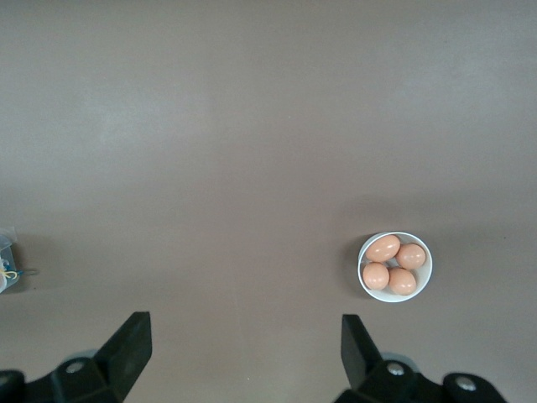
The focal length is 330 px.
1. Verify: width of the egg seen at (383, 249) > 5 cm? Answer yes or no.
no
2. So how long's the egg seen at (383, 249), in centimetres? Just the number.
5.8
